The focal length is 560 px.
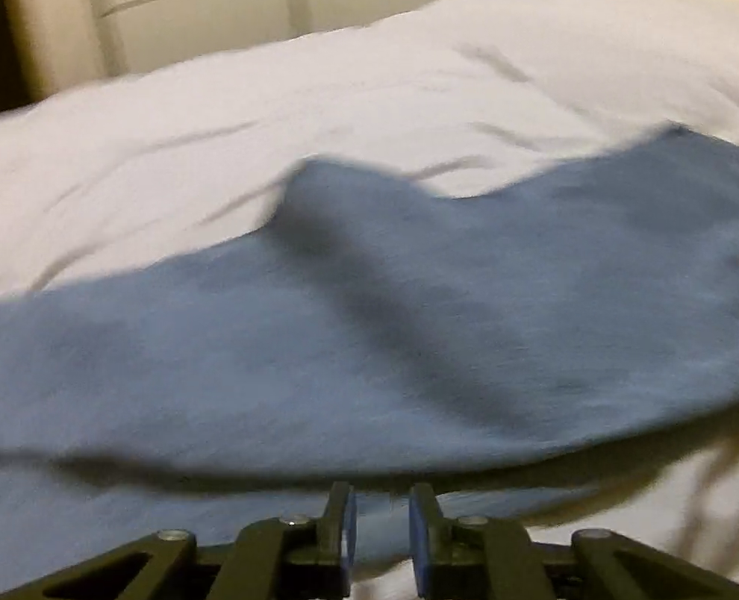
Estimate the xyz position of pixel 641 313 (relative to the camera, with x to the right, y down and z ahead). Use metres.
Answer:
(0.136, 0.004, 0.257)

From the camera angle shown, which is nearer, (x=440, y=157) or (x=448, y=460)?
(x=448, y=460)

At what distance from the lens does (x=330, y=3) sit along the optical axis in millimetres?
2004

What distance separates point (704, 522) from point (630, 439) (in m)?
0.049

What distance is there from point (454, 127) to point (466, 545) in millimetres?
541

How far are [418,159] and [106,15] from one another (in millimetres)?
1949

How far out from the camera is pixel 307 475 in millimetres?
200

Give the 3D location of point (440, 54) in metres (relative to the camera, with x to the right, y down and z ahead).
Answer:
(0.113, -0.408, 0.855)

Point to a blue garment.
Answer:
[390, 331]

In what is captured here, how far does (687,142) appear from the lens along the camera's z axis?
1.255 feet

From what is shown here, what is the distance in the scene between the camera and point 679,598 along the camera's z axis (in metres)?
0.066

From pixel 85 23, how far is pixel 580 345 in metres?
2.263

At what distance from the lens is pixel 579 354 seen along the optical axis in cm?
23.6

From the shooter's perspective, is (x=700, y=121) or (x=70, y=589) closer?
(x=70, y=589)

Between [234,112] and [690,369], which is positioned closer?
[690,369]

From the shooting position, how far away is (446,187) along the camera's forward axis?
458 millimetres

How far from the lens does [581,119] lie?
58.4cm

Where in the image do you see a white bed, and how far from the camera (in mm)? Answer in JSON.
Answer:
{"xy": [314, 107], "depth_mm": 686}

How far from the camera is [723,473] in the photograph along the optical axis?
195mm
